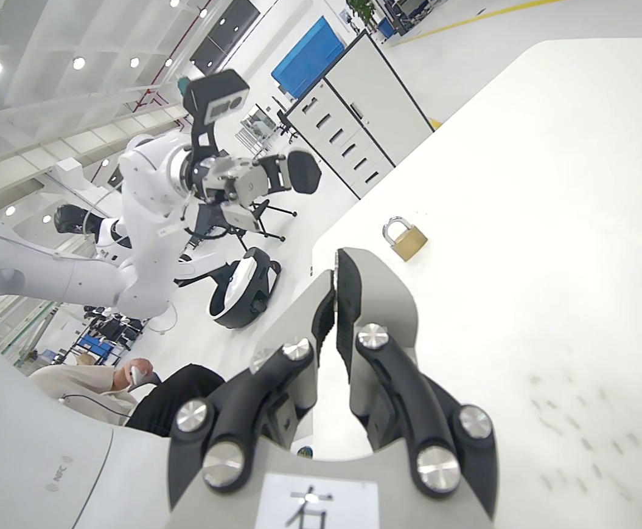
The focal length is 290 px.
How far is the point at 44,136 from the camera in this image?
4030mm

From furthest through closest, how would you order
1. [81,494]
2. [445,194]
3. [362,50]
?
1. [362,50]
2. [445,194]
3. [81,494]

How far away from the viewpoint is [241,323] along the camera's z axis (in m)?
2.478

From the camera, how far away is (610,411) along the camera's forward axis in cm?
16.0

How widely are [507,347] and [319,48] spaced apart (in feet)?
7.555

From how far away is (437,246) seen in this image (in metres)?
0.370

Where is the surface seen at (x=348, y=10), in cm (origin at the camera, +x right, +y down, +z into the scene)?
(49.4, -429.2, 476.9)

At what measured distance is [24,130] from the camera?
3652 mm

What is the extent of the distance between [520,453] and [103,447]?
45.9 cm

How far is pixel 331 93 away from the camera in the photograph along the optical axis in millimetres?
1966

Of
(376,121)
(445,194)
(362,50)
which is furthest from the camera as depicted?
(376,121)

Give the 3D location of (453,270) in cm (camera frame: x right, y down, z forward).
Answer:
(15.1, 0.5, 32.5)

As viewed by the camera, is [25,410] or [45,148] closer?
[25,410]

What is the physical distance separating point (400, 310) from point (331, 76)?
2.225 meters

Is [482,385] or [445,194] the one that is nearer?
[482,385]

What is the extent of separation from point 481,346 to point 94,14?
5366mm

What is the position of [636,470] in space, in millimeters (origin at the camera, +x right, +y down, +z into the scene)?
(167, 110, 137)

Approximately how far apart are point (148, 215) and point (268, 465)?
0.466 metres

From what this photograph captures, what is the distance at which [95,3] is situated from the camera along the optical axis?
324.9 cm

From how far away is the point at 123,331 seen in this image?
14.499ft

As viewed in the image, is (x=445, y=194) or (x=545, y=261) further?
(x=445, y=194)

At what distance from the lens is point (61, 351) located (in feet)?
13.872

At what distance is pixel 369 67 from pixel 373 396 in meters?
2.293
